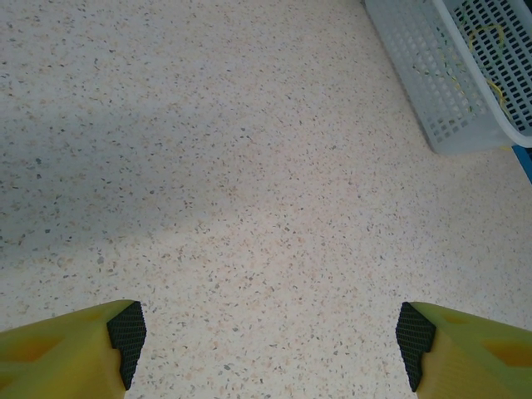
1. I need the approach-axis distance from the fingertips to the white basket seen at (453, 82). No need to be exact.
~34 cm
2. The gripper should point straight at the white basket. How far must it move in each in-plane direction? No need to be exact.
22 cm to the right and 2 cm up
